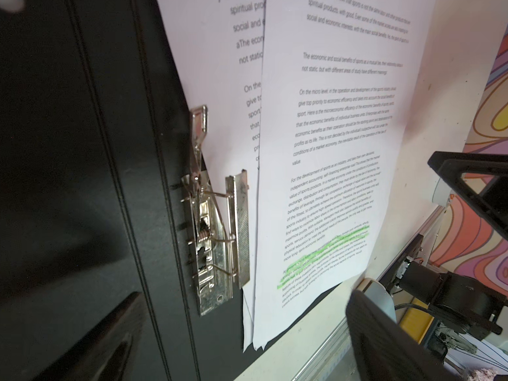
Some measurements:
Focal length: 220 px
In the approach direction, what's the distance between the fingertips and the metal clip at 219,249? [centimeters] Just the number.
4.7

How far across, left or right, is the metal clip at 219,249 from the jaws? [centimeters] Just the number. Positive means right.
-1.3

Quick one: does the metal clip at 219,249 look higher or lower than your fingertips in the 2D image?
higher

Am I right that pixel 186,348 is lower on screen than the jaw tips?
yes

